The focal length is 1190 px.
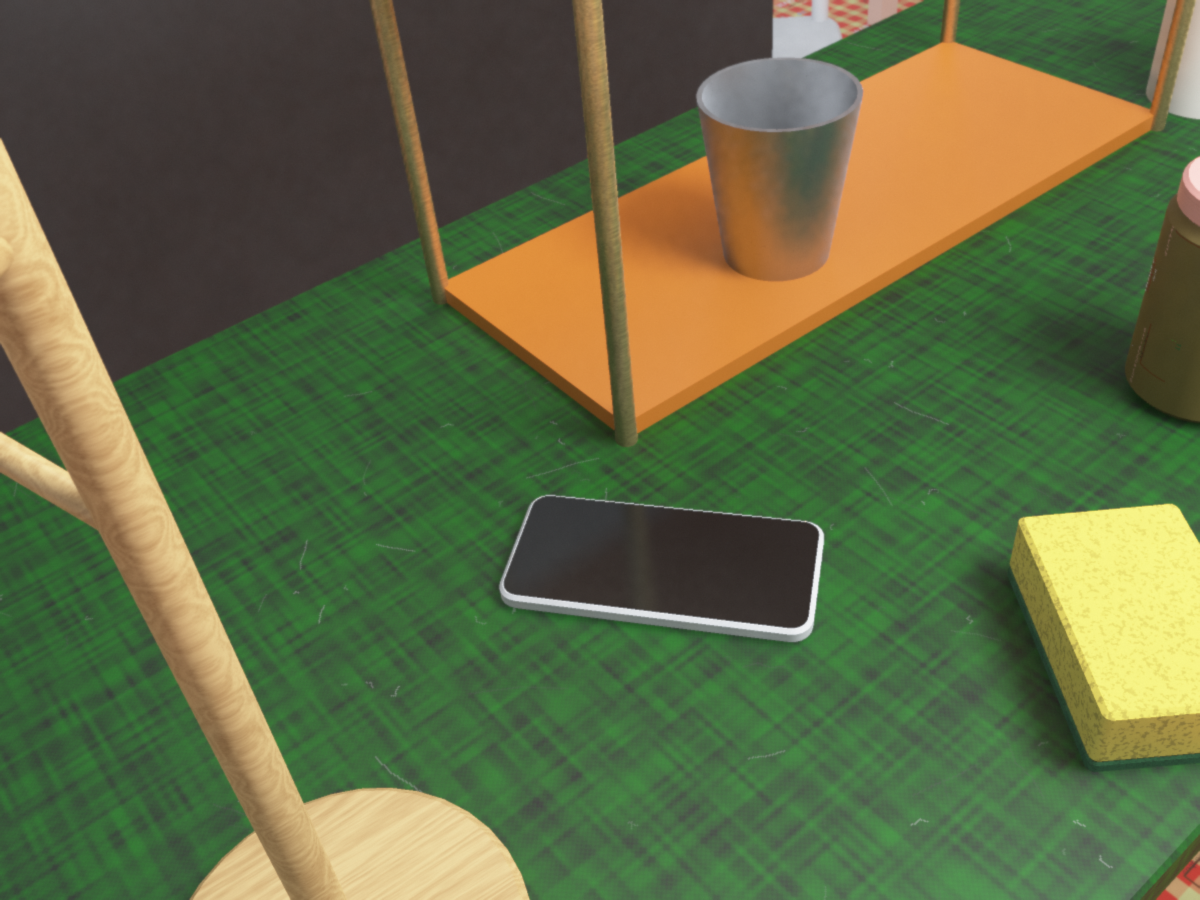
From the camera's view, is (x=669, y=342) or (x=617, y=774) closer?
(x=617, y=774)

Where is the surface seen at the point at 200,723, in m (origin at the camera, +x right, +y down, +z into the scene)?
(-0.105, 0.072, 0.313)

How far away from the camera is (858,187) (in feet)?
2.516

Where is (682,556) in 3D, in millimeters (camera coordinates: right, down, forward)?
(38, 49, 544)

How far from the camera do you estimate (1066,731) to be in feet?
1.538

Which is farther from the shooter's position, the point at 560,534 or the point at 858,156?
the point at 858,156

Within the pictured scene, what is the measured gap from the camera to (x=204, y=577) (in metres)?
0.571

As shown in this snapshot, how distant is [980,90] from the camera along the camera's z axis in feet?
2.796

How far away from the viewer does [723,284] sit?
0.698 m

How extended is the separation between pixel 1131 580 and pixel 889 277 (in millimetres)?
274

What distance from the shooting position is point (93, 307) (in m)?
1.037

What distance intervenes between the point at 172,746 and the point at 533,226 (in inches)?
16.43

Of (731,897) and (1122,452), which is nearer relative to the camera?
(731,897)

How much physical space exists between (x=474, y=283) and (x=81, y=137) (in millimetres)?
444

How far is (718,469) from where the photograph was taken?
0.597 metres

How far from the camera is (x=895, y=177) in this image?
77.2cm

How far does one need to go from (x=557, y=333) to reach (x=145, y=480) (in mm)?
428

